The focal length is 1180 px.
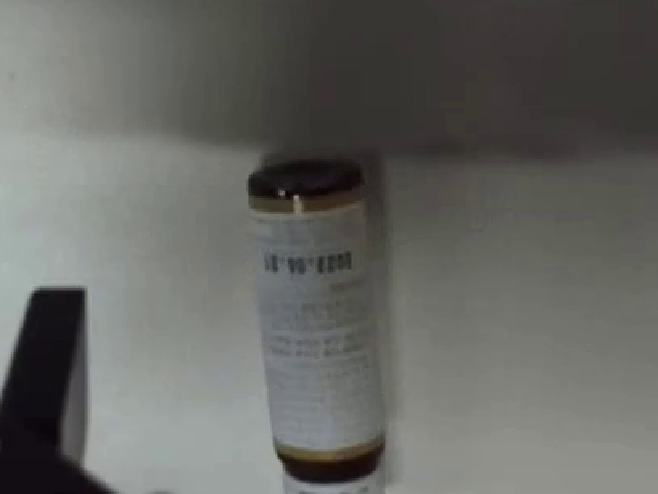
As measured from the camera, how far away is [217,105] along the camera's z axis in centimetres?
25.3

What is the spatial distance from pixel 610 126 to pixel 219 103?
0.273 ft

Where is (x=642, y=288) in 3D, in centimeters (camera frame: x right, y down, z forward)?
(6.7, 0.9, 26.8)

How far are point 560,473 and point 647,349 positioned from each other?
34 mm

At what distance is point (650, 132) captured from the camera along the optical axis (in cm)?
26.0

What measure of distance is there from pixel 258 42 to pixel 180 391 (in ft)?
0.27

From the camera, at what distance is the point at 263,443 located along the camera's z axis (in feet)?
0.89

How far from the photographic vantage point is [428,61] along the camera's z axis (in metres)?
0.25

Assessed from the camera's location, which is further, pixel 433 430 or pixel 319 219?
pixel 433 430

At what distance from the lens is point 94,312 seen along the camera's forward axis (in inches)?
10.34

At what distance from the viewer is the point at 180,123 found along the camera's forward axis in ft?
0.83

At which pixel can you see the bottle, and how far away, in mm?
(319, 329), 251 mm

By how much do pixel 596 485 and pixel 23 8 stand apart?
0.17 metres

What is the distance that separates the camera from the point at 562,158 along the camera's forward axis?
0.855 feet

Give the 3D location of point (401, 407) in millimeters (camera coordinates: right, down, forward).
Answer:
(16, 36, 272)

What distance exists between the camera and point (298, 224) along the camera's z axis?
0.25 m
